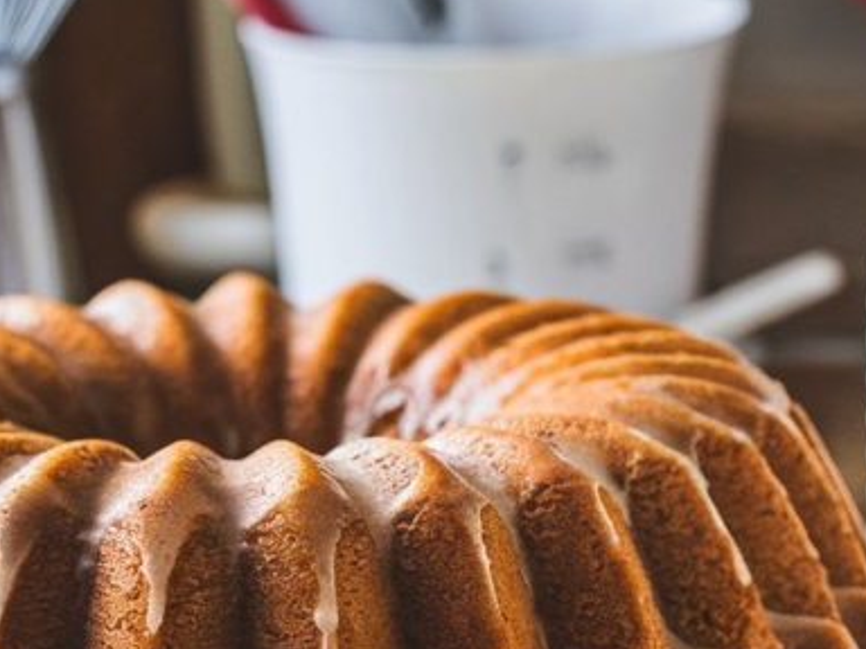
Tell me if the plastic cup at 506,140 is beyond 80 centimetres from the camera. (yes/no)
yes

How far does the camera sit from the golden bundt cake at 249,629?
about 83.3 centimetres

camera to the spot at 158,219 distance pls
about 145.1 centimetres

